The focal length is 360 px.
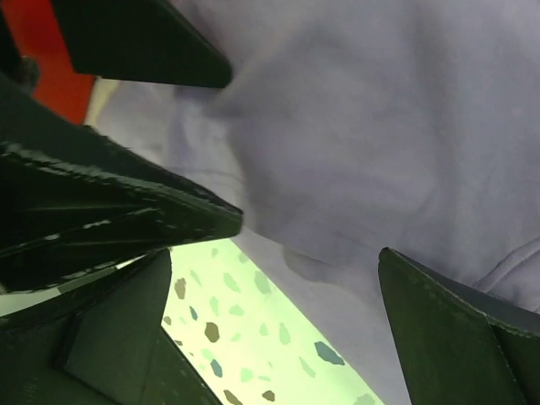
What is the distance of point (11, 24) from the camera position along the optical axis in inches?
7.66

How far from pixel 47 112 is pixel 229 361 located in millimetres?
223

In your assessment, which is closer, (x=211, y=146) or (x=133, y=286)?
(x=133, y=286)

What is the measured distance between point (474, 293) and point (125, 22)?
0.171 metres

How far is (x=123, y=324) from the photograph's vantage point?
102mm

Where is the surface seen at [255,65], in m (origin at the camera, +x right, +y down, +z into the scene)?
(-0.007, -0.070, 0.186)

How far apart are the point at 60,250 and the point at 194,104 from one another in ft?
0.403

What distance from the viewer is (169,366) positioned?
30.5 cm

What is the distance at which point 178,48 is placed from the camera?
173mm

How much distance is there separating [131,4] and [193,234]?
0.337ft

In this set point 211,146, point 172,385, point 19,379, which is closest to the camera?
point 19,379

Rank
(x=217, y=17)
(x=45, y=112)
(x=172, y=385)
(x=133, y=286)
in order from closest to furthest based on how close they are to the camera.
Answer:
(x=45, y=112) < (x=133, y=286) < (x=217, y=17) < (x=172, y=385)

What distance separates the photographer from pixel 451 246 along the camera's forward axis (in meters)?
0.148

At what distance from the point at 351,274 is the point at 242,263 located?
7.6 cm

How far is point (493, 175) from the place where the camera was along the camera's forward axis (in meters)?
0.133

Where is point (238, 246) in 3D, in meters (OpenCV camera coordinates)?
(-0.020, 0.028, 0.224)

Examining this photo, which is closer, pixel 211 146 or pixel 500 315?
pixel 500 315

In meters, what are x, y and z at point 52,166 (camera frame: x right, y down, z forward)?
(-0.051, -0.008, 0.085)

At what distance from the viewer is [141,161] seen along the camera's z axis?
0.108 m

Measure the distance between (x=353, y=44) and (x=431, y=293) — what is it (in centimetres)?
10.9

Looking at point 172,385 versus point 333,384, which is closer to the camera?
point 333,384

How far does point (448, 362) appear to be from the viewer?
0.087m

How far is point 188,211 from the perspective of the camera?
12.1 cm
